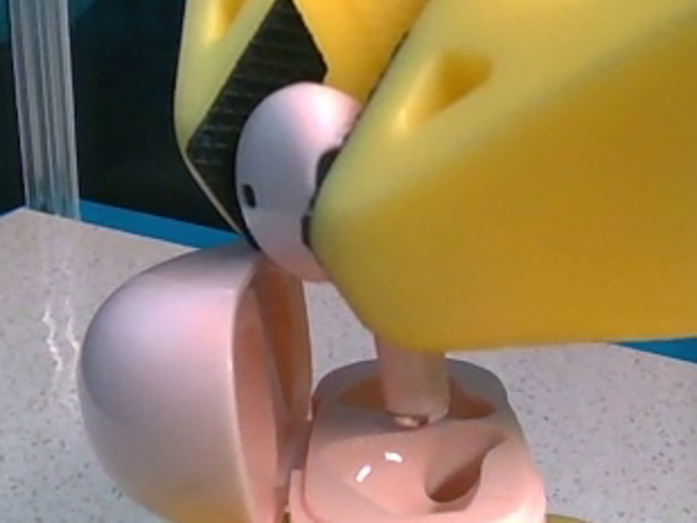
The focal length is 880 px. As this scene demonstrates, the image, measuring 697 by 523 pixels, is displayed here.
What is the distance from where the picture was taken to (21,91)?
872mm

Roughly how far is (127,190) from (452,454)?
871mm

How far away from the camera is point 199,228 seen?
0.880 metres

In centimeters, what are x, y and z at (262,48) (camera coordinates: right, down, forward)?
(-0.7, -1.7, 7.2)

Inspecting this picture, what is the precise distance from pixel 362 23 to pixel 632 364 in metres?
0.620

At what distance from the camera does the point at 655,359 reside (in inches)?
25.95

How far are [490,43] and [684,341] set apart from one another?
27.84 inches

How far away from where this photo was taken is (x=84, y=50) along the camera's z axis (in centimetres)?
86.6

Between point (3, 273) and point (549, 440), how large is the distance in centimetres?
46.4

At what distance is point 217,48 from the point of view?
0.074 m

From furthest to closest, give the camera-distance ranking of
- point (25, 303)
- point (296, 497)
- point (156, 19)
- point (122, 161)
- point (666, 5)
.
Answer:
point (122, 161)
point (156, 19)
point (25, 303)
point (296, 497)
point (666, 5)

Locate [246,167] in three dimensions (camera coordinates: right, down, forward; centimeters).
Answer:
(-0.8, -0.7, 6.8)

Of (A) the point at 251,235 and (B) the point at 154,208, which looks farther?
(B) the point at 154,208

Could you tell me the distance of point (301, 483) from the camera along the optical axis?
0.223ft

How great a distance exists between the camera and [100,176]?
36.03 inches

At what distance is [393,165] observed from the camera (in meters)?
0.055

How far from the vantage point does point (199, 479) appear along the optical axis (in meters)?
0.064

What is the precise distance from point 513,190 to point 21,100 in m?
0.898

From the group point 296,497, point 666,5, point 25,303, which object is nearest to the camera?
point 666,5

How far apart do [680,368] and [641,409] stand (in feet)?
0.243

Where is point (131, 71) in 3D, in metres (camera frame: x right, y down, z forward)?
(-0.206, -0.183, 0.854)

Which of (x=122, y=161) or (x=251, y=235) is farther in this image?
(x=122, y=161)

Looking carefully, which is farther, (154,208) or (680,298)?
(154,208)
